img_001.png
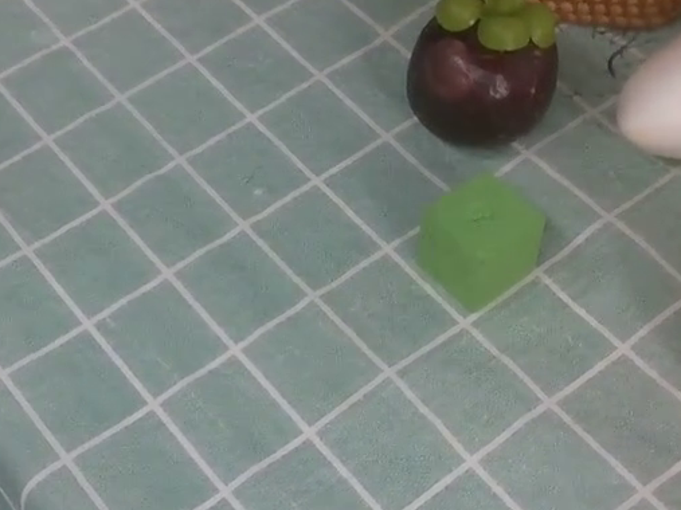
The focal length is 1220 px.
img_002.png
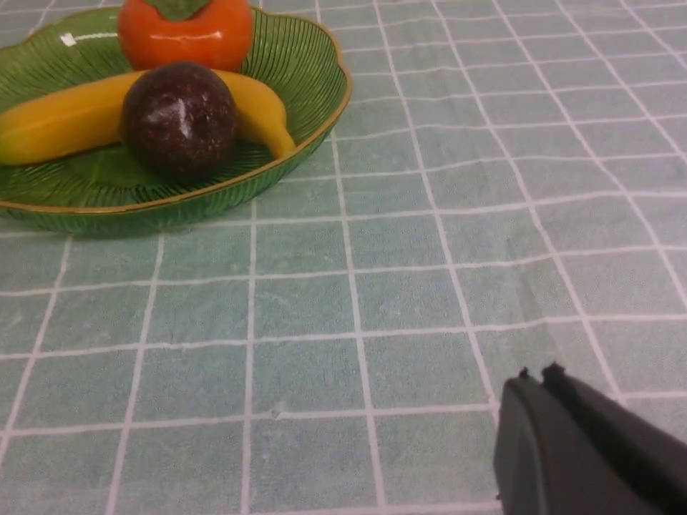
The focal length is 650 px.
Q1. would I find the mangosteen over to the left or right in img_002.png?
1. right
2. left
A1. 2.

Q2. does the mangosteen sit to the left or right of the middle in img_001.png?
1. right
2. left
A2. 1.

